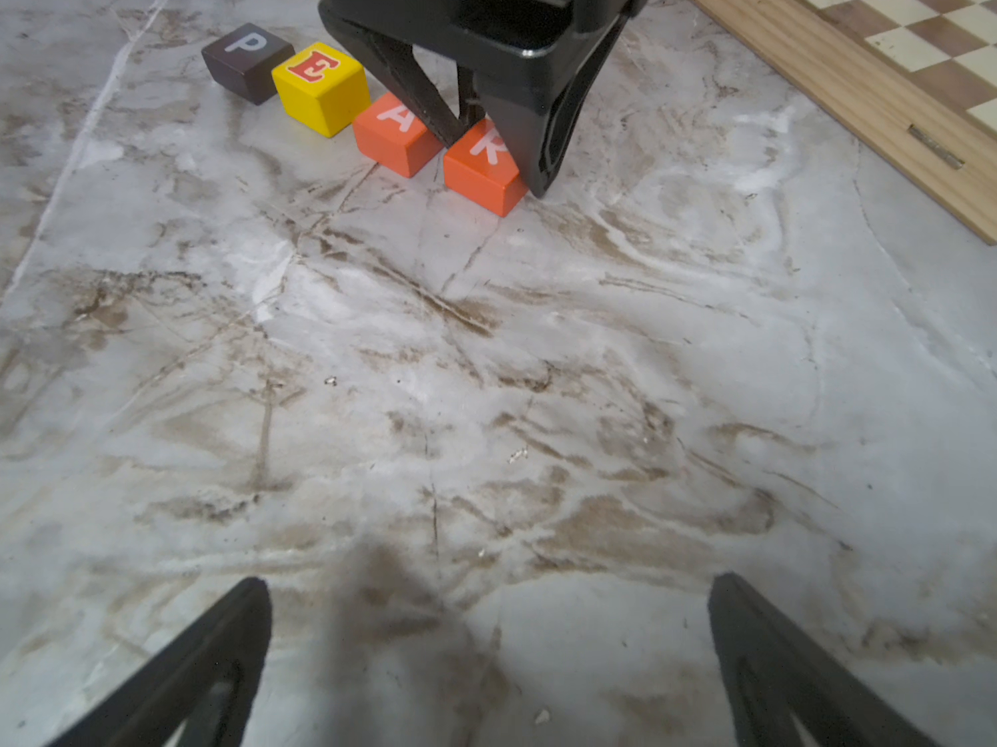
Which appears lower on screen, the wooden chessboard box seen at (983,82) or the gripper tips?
The gripper tips

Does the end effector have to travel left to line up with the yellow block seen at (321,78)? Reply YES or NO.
YES

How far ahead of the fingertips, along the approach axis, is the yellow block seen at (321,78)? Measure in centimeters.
Approx. 15.7 centimeters

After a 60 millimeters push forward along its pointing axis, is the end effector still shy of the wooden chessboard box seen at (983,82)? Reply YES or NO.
YES

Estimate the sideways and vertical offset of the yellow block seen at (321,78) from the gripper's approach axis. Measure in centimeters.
Left by 7.5 centimeters, up by 9.7 centimeters

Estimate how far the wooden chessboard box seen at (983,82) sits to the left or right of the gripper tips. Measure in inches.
Right by 7.9 inches

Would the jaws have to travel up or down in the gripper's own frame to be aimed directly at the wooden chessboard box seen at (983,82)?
Up

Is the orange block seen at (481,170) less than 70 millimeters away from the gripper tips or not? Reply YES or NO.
NO

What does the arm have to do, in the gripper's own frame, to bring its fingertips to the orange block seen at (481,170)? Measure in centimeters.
Left by 0.5 centimeters, up by 6.6 centimeters, forward by 12.2 centimeters

